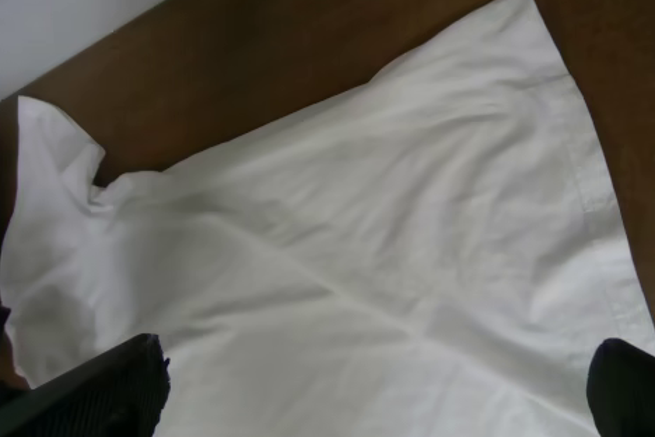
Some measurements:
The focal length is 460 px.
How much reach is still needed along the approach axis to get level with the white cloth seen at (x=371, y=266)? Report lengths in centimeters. Looks like 21.3 cm.
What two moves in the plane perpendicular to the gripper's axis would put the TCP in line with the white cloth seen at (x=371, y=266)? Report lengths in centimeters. You'd move 0.6 cm to the left and 11.9 cm down.
